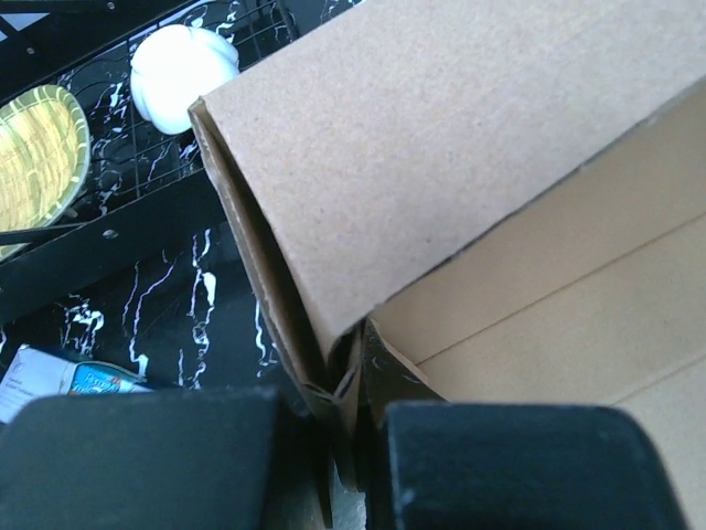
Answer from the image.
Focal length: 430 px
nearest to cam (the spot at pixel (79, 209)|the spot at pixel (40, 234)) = the spot at pixel (40, 234)
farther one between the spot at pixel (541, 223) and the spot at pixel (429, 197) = the spot at pixel (541, 223)
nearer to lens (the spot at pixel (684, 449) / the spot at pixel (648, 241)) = the spot at pixel (684, 449)
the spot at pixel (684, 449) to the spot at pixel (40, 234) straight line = 369 millimetres
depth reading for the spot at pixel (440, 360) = 232 millimetres
